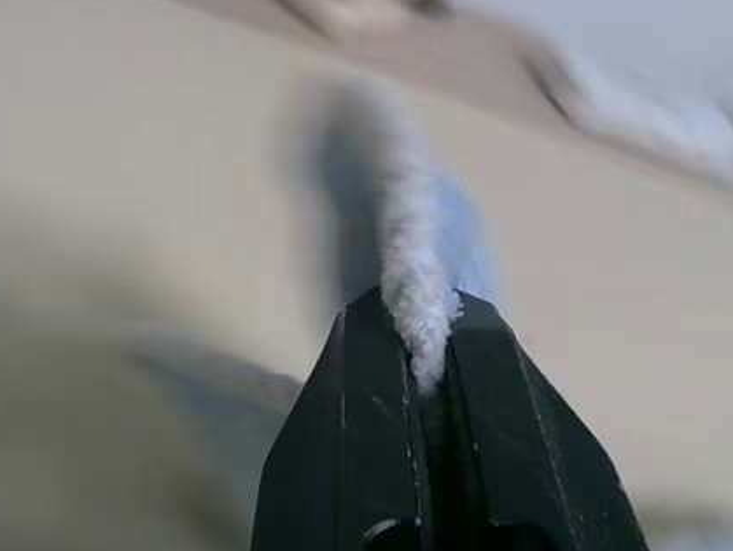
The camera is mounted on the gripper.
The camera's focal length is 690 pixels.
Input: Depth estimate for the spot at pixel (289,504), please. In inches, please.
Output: 2.4 inches
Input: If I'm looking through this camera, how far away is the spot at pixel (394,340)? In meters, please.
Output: 0.074 meters
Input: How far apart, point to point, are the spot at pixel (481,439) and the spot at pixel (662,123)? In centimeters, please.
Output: 55.5 centimeters
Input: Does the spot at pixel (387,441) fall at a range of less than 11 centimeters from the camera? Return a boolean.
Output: true
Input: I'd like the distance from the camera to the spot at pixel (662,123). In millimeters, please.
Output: 553 millimeters
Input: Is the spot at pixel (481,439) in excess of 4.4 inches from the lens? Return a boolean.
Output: false
